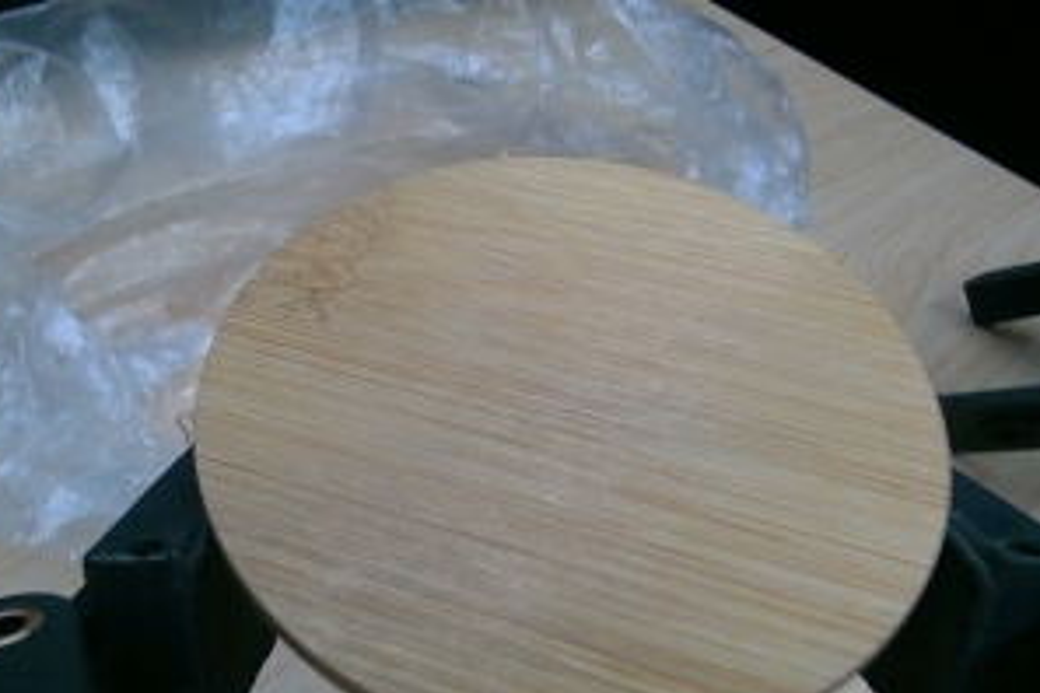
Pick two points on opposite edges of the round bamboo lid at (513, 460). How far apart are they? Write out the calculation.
True size ~ 6.9 cm
Opposite edges: (201, 460), (947, 460)
Size in pixels = 947 - 201 = 746 px
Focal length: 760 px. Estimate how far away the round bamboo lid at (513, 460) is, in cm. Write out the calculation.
Depth = focal length * true size / size in pixels = 760 * 6.9 / 746 = 7.0 cm
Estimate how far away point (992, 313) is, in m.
0.344
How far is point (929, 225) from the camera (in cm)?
39.9
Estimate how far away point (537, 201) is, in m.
0.090
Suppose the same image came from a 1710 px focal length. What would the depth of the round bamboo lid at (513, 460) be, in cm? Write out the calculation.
Depth = focal length * true size / size in pixels = 1710 * 6.9 / 746 = 15.8 cm
